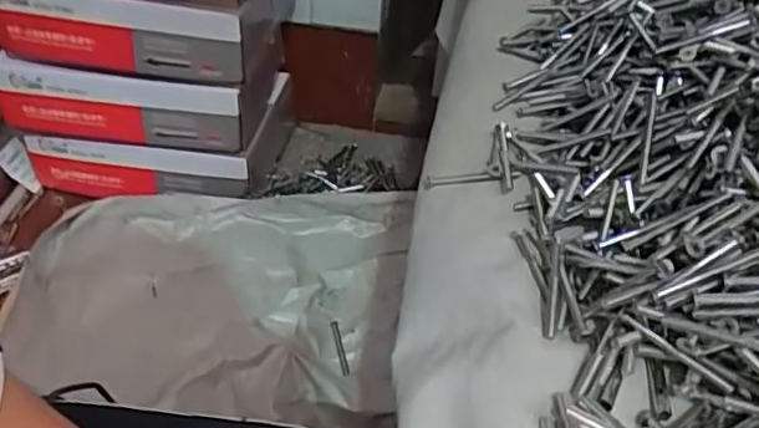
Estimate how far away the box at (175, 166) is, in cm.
121.8
